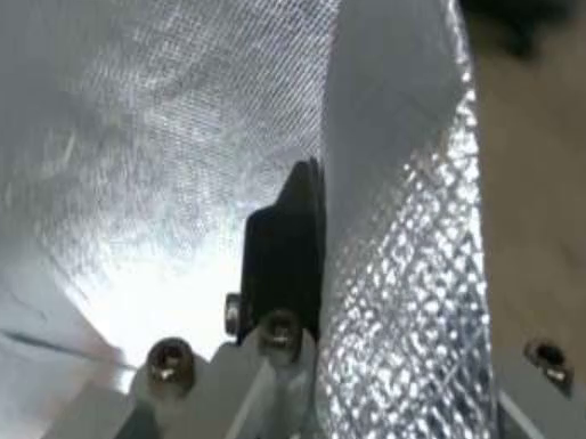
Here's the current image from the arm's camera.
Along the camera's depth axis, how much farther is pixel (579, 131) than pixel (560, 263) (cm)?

12.0 cm

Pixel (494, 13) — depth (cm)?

74.3 cm

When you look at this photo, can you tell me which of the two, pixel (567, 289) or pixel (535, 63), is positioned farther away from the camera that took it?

pixel (535, 63)

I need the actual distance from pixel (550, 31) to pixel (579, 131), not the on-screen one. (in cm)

19.2 cm

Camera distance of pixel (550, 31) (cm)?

79.7 cm

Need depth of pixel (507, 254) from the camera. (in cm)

54.5 cm

